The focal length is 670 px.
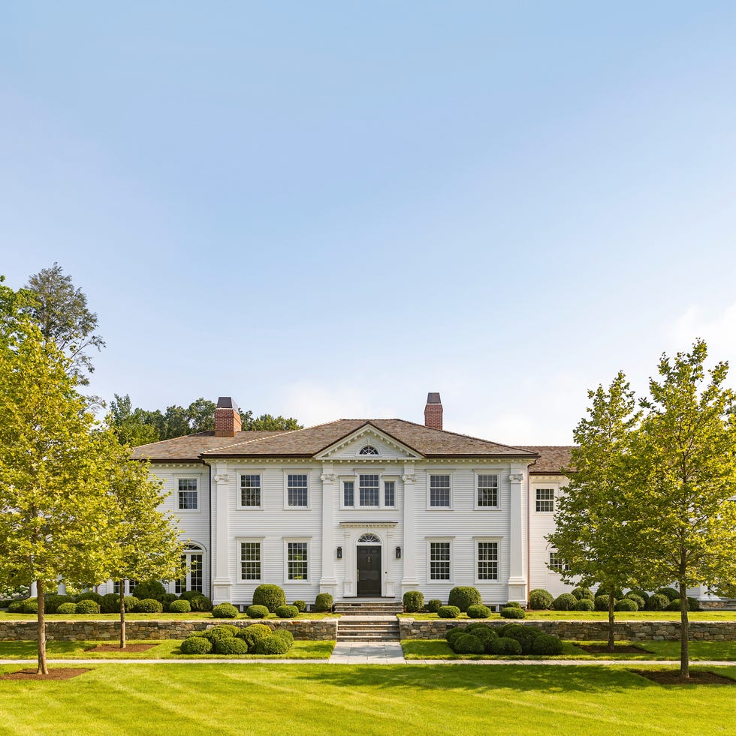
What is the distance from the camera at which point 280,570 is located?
32.4 metres

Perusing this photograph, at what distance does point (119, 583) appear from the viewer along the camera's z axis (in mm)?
32938

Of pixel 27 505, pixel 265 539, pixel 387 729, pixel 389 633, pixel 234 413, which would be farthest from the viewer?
pixel 234 413

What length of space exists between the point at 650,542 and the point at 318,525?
55.5 feet

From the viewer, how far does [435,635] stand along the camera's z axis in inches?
1040

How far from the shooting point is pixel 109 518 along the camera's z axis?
846 inches

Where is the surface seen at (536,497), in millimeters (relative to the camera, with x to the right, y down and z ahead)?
(9056, 6978, 36031)

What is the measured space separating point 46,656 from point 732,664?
22955 mm

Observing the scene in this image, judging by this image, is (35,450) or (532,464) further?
(532,464)

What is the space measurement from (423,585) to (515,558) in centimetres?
459

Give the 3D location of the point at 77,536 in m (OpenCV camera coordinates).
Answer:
(-8.41, 4.87, 19.44)

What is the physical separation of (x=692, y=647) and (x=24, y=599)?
31.0 m

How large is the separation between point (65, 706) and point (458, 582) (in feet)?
64.1

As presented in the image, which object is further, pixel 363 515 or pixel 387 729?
pixel 363 515

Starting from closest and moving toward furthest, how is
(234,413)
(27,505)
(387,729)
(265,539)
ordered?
1. (387,729)
2. (27,505)
3. (265,539)
4. (234,413)

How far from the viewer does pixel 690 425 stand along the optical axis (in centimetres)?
2025

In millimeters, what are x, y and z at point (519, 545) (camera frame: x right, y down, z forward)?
(7282, 8565, 32281)

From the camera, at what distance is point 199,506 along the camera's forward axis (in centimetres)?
3419

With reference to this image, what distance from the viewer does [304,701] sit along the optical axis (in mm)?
17391

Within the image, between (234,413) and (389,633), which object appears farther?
(234,413)

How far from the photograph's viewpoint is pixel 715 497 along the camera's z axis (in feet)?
64.4

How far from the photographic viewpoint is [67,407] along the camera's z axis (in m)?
20.1

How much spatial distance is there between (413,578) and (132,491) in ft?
46.5
